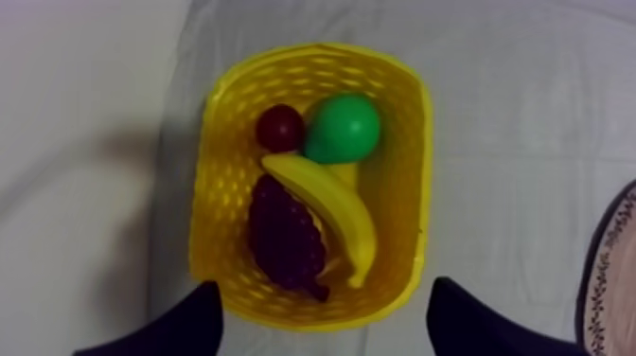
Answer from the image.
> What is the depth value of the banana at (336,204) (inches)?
Roughly 13.2 in.
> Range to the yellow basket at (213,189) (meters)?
Roughly 0.298 m.
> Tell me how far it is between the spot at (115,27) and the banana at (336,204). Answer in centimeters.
Roughly 26.9 cm.
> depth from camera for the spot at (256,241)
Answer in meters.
Roughly 0.349 m.
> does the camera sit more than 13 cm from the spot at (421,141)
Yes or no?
Yes.
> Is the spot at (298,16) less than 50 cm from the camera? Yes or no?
Yes.
